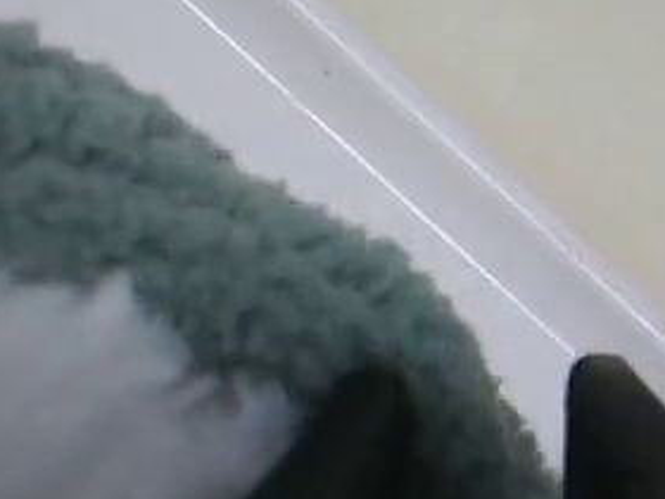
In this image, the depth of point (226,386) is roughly 0.125 meters.
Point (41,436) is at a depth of 0.125 meters.
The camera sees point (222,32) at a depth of 0.265 meters.
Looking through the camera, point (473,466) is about 0.120 meters away.
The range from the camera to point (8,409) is 0.126 meters.
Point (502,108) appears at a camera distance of 0.273 meters.
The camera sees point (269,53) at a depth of 0.265 meters.
